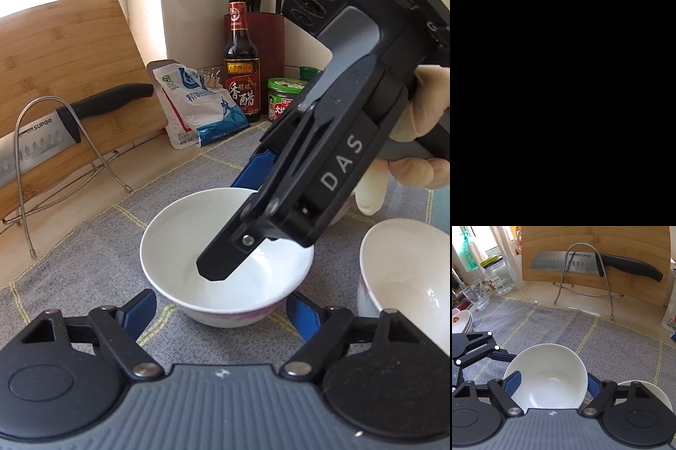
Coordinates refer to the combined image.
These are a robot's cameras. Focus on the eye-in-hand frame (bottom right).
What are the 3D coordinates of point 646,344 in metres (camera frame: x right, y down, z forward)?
(0.159, 0.011, 0.209)

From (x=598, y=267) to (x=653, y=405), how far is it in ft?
0.781

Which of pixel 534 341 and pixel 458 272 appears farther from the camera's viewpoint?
pixel 458 272

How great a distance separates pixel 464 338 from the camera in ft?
0.477

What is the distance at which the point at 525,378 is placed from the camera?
0.526ft

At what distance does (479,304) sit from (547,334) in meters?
0.313

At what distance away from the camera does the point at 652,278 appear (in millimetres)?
168

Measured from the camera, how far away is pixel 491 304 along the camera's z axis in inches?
15.49

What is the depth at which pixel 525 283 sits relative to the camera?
41.6cm

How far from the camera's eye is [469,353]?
140mm

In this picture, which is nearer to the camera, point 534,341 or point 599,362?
point 599,362

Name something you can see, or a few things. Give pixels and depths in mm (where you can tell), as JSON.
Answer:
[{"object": "cutting board", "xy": [617, 240]}, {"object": "wire stand", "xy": [583, 283]}, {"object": "sink", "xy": [463, 304], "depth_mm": 523}, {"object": "white bowl", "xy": [546, 377], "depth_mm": 162}]

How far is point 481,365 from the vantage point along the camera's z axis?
23.8 cm

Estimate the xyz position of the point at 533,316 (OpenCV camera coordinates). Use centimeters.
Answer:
(-7.2, -5.3, 30.2)

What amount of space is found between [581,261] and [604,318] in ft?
0.423

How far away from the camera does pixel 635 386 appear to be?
0.083 meters

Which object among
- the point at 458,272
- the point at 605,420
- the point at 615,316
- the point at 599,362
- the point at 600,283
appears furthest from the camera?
the point at 458,272

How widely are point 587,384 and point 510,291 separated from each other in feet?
1.431
